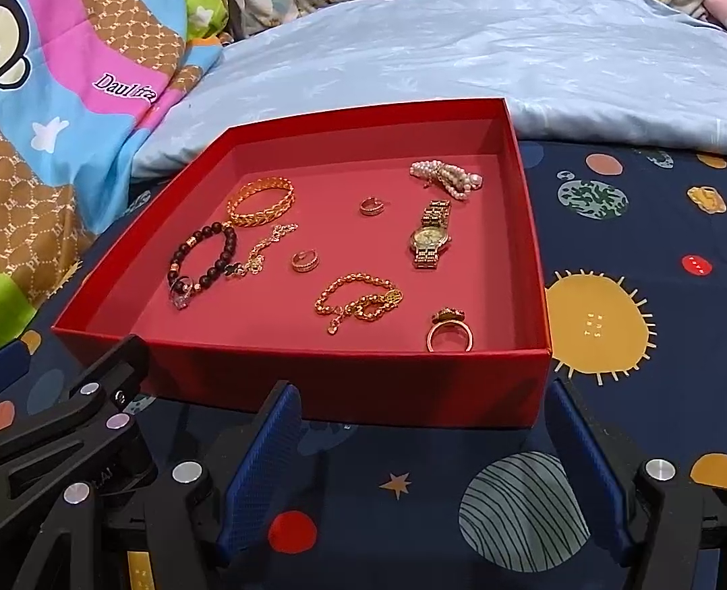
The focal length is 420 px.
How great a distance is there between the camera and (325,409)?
16.3cm

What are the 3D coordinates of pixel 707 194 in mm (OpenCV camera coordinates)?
(259, -77, 232)

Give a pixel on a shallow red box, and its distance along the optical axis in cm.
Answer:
[354,378], 14.1 cm

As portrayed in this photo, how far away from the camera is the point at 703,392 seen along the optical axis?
0.14 metres

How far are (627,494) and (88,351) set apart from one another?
0.23 metres

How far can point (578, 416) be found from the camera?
0.09 meters

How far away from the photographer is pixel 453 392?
13.7cm

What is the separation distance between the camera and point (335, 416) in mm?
166

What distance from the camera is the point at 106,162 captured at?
0.39 metres

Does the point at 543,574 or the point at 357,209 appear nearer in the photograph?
the point at 543,574

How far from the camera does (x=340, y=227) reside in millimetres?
276

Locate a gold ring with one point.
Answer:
(450, 335)

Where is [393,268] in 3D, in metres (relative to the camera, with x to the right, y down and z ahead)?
(0.017, -0.015, 0.235)

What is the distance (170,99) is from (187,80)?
84 millimetres

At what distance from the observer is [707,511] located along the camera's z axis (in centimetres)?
5.4

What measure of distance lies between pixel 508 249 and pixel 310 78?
0.36 m

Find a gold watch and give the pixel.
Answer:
(429, 237)

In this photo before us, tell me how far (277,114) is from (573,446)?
392 millimetres

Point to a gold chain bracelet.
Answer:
[357, 301]

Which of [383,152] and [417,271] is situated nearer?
[417,271]

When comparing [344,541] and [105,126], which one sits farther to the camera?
[105,126]
